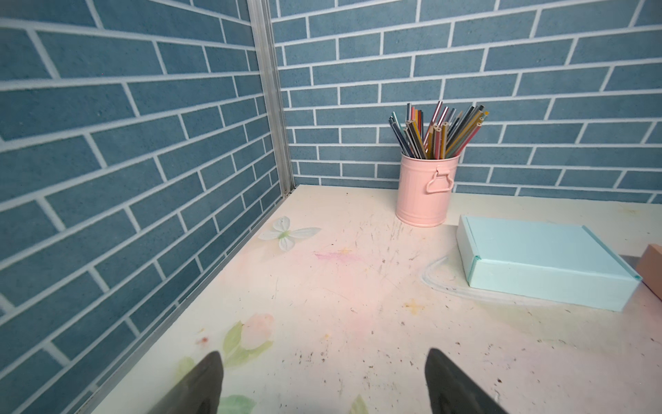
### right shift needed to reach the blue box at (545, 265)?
Yes

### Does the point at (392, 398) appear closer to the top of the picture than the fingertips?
No

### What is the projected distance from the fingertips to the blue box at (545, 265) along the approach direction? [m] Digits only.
0.158

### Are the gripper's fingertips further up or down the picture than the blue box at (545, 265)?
Down

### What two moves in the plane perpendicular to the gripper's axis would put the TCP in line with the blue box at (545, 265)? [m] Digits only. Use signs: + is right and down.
(0.263, 0.071)

